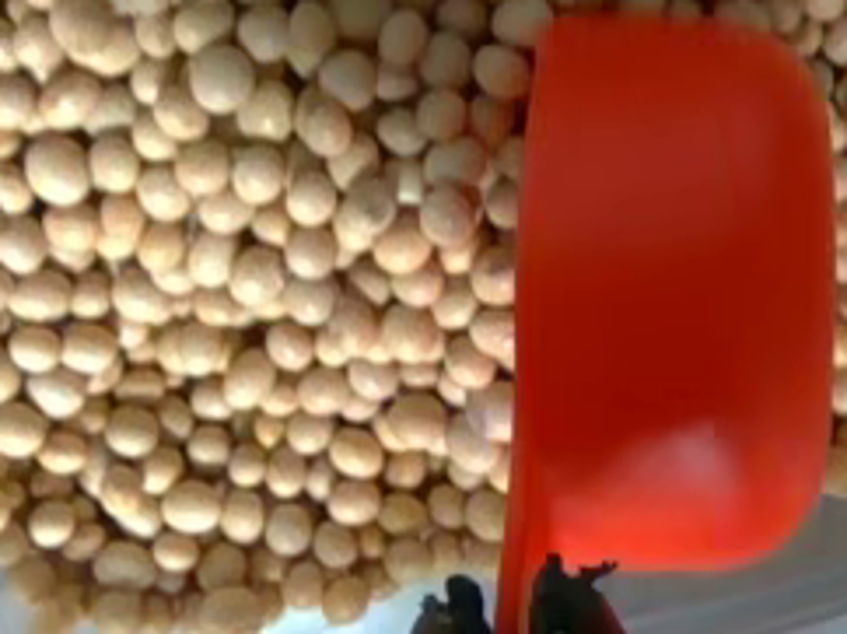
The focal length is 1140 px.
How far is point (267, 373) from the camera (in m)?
0.145
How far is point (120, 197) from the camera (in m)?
0.134
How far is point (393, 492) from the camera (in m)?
0.154
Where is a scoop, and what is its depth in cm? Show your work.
Pixel: (673, 288)
Opposite edges: (660, 570), (691, 21)
Size in the image = √((691 − 660)² + (570 − 21)²) = 550 px
Real size ≈ 5.5 cm
Depth = focal length × real size ÷ size in the image = 1140 × 5.5 ÷ 550 = 11.4 cm
